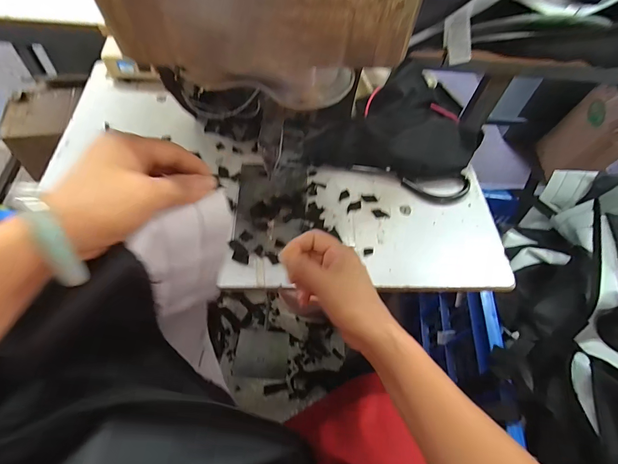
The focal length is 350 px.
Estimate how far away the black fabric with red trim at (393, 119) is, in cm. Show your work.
Opposite edges: (307, 137), (483, 137)
True span ≈ 26.3 cm
Span in the image = 483 - 307 = 176 px
Distance = focal length · true span / span in the image = 350 · 26.3 / 176 = 52.3 cm
